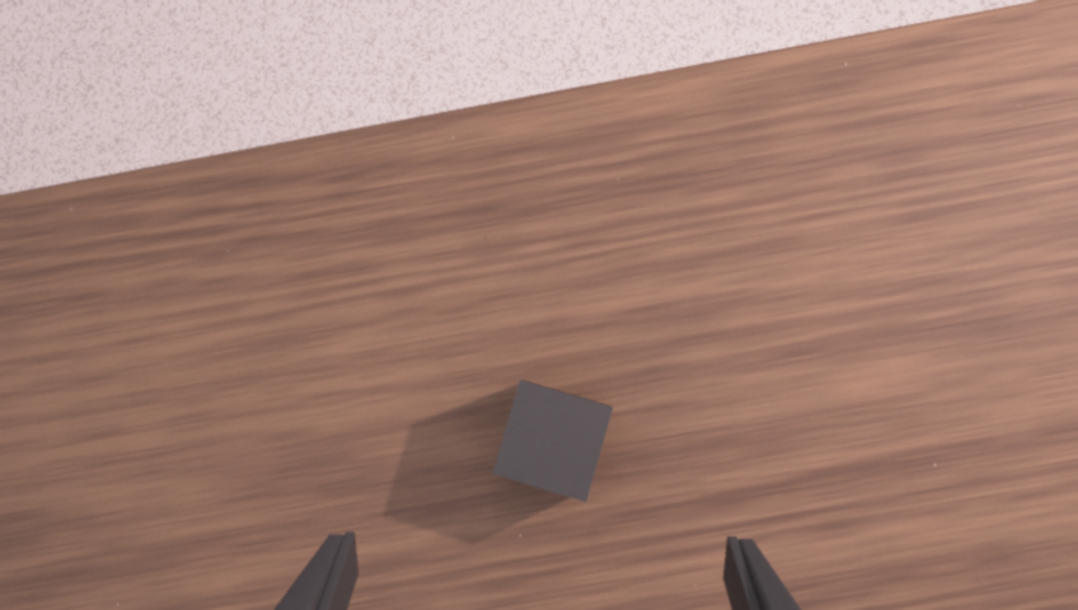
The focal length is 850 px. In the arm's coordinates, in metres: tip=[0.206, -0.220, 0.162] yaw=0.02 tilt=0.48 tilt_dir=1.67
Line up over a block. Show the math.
Block: pixel (553, 440)
Spot straight below the gripper: (564, 456)
Error right in the image ≈ -0.005 m
Error up in the image ≈ 0.006 m
Image right, in the arm's axes = (cos(yaw), sin(yaw)) = (cos(0.02), sin(0.02)) = (1.000, 0.020)
Image up, in the arm's axes = (-sin(yaw), cos(yaw)) = (-0.020, 1.000)
Move = error right * image right + error up * image up = -0.005 * (1.000, 0.020) + 0.006 * (-0.020, 1.000) = (-0.005, 0.006) m
Goal = tip + move = (0.206, -0.220) + (-0.005, 0.006) = (0.201, -0.214) m
Distance to move = sqrt((-0.005)^2 + 0.006^2) = 0.008 m
Lined up before moving (within 0.02 m)? 0.008 < 0.02, so yes
